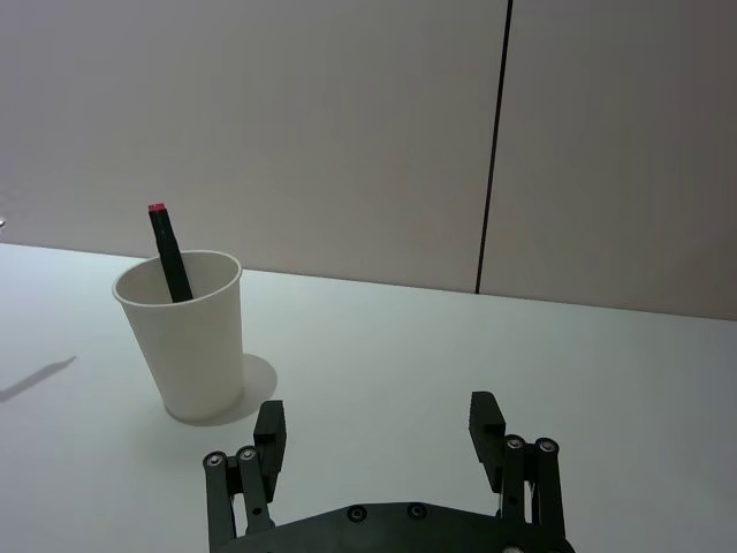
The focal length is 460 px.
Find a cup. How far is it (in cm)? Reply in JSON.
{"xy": [190, 340], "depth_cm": 31.2}
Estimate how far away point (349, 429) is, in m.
0.352
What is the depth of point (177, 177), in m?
0.558
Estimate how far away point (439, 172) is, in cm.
47.1
